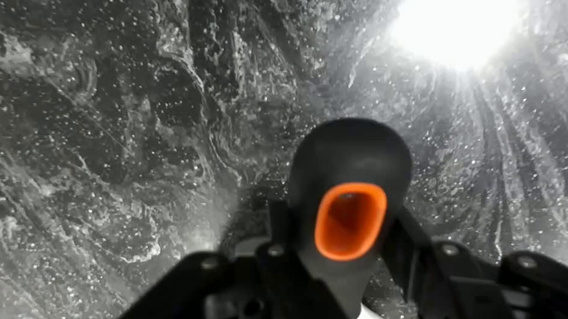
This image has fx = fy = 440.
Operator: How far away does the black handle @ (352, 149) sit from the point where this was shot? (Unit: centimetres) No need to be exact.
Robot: 14 cm
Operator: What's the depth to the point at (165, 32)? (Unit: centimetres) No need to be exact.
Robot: 25 cm
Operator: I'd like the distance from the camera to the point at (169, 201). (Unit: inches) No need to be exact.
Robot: 11 in
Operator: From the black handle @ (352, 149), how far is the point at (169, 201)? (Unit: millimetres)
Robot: 182 mm
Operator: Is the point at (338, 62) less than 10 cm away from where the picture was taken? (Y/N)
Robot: N
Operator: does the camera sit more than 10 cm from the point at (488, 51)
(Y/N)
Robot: Y
